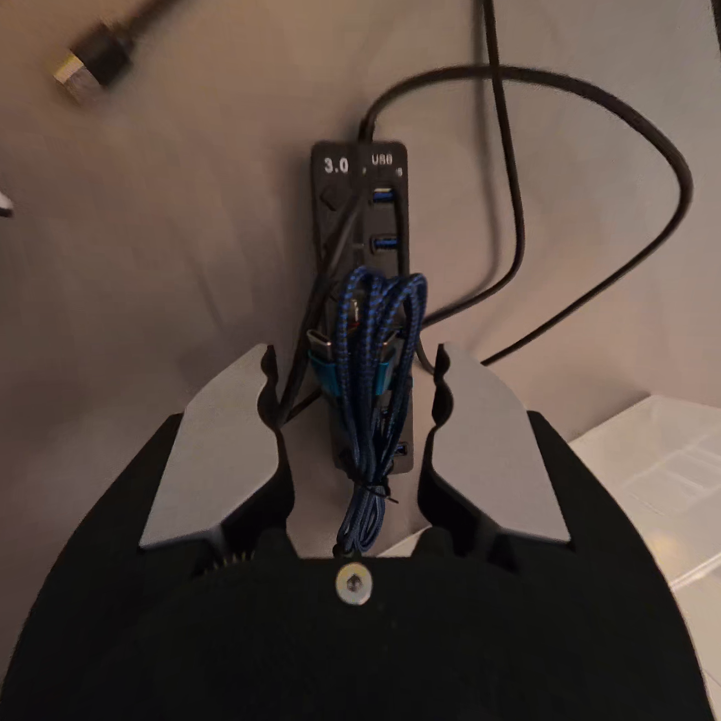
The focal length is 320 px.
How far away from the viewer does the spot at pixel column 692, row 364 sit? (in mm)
about 233 mm
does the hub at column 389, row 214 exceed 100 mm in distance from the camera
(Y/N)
Y
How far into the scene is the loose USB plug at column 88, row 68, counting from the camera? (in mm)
about 133 mm
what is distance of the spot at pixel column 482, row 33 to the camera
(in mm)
about 164 mm
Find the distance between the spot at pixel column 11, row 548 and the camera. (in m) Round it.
about 0.18 m
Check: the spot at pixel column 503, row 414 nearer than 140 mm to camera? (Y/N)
Y
